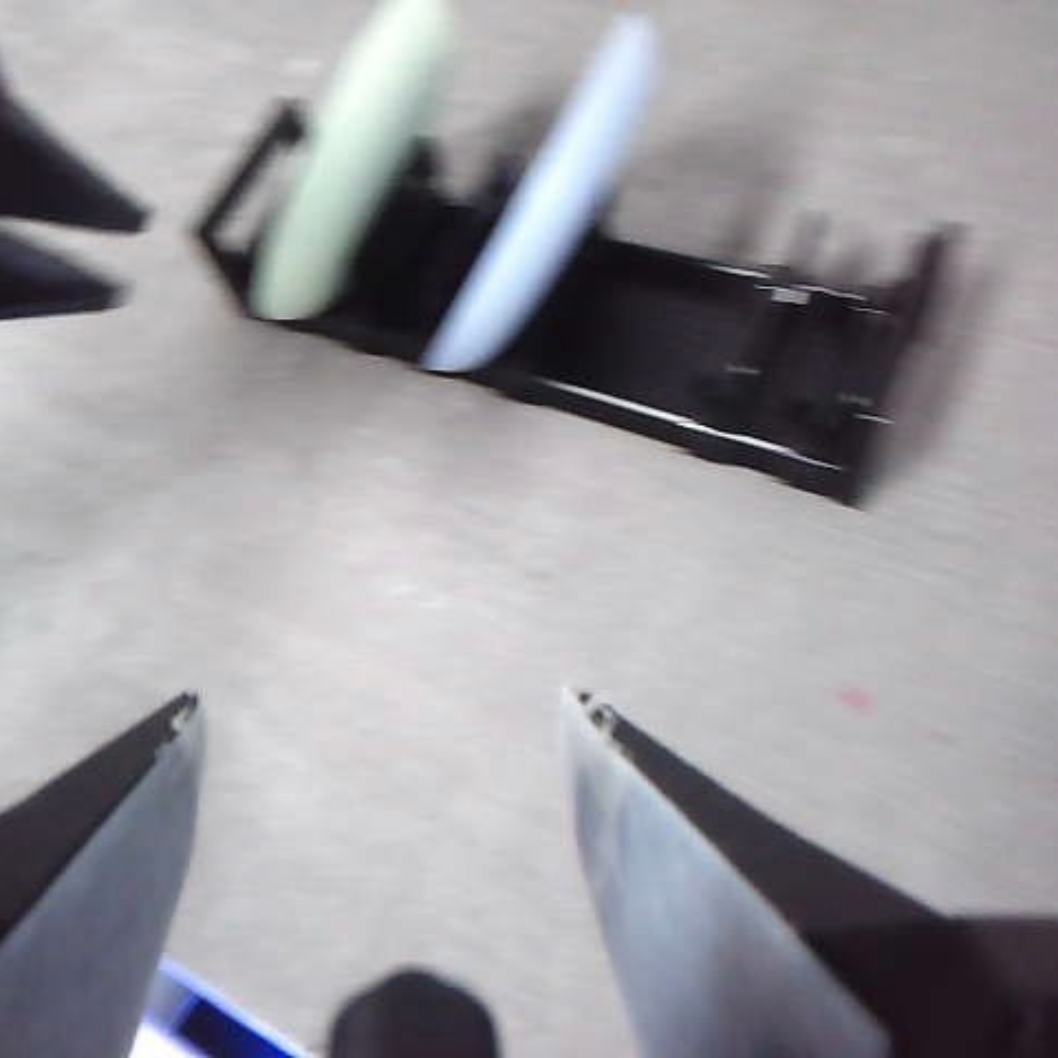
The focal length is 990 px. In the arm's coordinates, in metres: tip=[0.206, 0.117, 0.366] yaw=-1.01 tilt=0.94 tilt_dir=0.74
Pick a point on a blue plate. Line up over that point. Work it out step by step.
Blue plate: pixel (549, 186)
Where the gripper would land: (582, 1004)
Error right in the picture ≈ 0.024 m, after correcting for the viewing angle (in raw pixels, the point is left of the landing spot)
Error up in the picture ≈ 0.294 m
Picture right, in the arm's axes = (cos(yaw), sin(yaw)) = (cos(-1.01), sin(-1.01)) = (0.532, -0.847)
Picture up, in the arm's axes = (-sin(yaw), cos(yaw)) = (0.847, 0.532)
Move = error right × picture right + error up × picture up = 0.024 × (0.532, -0.847) + 0.294 × (0.847, 0.532) = (0.262, 0.136) m
Target = tip + move = (0.206, 0.117) + (0.262, 0.136) = (0.468, 0.253) m
Length of the move = √(0.262² + 0.136²) = 0.295 m
Lined up already (within 0.02 m)? 0.295 ≥ 0.02, so no
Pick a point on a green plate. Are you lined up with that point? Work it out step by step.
Green plate: pixel (351, 155)
Where the gripper would land: (582, 1004)
Error right in the picture ≈ -0.067 m
Error up in the picture ≈ 0.347 m
Picture right, in the arm's axes = (cos(yaw), sin(yaw)) = (cos(-1.01), sin(-1.01)) = (0.532, -0.847)
Picture up, in the arm's axes = (-sin(yaw), cos(yaw)) = (0.847, 0.532)
Move = error right × picture right + error up × picture up = -0.067 × (0.532, -0.847) + 0.347 × (0.847, 0.532) = (0.258, 0.241) m
Target = tip + move = (0.206, 0.117) + (0.258, 0.241) = (0.464, 0.358) m
Length of the move = √(0.258² + 0.241²) = 0.353 m
Lined up (within 0.02 m)? 0.353 ≥ 0.02, so no
